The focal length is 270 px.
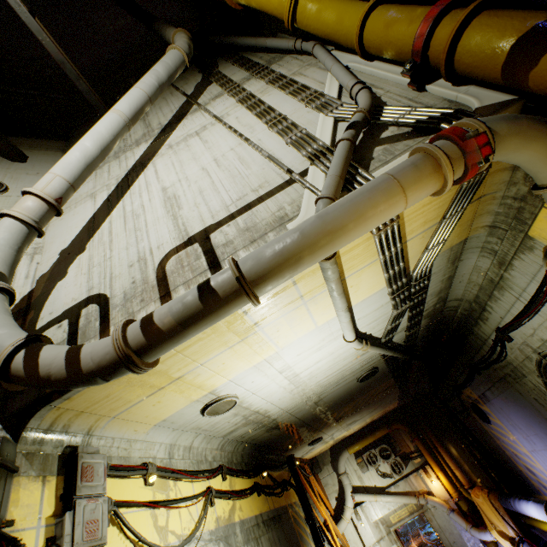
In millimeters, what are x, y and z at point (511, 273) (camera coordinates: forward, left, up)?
(5543, -4824, -9)

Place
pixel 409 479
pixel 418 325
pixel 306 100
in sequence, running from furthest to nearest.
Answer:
1. pixel 409 479
2. pixel 418 325
3. pixel 306 100

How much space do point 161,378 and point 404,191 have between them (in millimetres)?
4426

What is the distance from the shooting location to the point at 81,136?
10.5 metres

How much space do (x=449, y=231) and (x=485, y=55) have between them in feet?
8.14

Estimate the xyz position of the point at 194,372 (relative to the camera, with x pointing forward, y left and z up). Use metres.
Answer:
(4.75, 1.37, -1.72)

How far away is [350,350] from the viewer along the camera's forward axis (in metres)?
7.18

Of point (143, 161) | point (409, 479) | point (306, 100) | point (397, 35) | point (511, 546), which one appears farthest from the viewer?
point (409, 479)

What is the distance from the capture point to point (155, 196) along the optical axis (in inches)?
229

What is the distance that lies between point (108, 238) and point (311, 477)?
55.7ft

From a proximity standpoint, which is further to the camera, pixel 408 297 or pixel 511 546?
pixel 511 546

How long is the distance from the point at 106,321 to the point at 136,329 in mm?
1512

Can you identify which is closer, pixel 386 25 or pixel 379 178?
pixel 379 178

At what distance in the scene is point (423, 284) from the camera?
5883 millimetres

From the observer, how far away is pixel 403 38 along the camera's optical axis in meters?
4.57

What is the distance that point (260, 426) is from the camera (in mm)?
8406

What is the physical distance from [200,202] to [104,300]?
2.33m

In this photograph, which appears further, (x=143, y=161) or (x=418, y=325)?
(x=418, y=325)

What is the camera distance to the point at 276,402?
24.9 feet

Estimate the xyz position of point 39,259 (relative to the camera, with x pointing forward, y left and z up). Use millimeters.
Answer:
(5949, 5085, 307)

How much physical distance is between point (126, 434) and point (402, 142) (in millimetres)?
6903

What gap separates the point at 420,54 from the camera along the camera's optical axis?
4297 millimetres

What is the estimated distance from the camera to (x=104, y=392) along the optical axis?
411 centimetres
